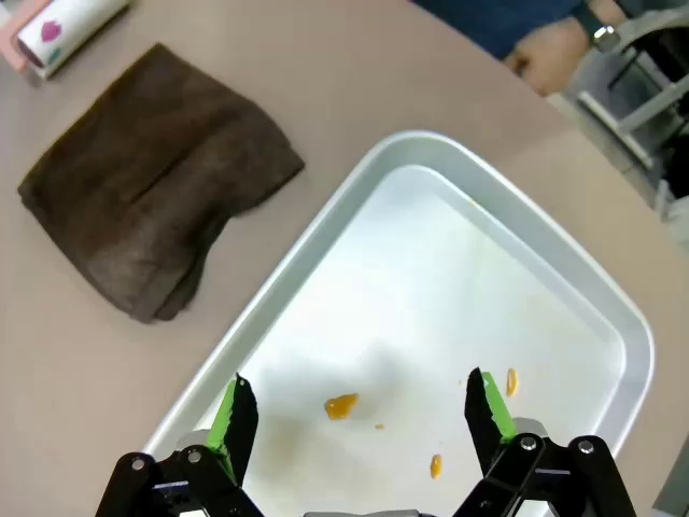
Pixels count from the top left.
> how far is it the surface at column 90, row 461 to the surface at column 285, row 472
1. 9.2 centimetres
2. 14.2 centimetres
2.
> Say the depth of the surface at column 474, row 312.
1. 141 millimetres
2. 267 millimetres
2.
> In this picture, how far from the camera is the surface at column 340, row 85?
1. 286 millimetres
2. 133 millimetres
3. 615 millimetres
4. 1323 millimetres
1.
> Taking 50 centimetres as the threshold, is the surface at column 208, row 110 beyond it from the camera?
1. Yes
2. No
2.
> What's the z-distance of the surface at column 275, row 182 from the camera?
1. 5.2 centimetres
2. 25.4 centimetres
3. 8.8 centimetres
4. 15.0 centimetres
2.
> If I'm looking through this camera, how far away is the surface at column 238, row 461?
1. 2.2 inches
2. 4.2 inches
2.
